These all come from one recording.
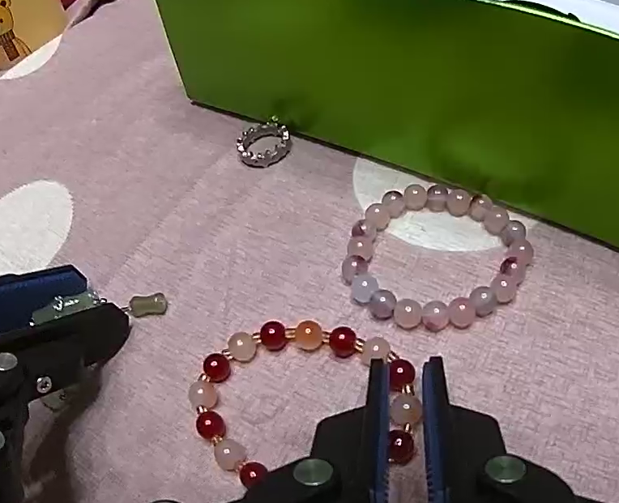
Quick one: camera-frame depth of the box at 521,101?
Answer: 124 mm
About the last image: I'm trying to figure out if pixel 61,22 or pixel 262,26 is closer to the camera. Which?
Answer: pixel 262,26
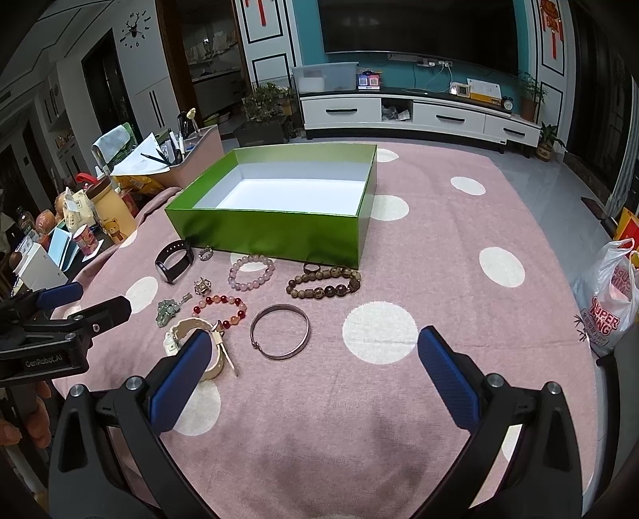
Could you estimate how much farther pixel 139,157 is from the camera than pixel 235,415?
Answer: 312 mm
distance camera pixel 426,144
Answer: 1580 mm
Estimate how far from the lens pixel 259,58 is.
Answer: 1563 mm
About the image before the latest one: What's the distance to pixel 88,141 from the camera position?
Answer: 229 mm
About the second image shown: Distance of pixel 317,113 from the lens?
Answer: 1639 mm
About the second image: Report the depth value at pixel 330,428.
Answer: 165 mm
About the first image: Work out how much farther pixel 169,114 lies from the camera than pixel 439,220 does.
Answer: 66 mm
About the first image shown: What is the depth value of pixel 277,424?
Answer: 130 mm
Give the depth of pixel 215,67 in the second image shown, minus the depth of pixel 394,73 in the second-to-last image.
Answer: 2735 mm
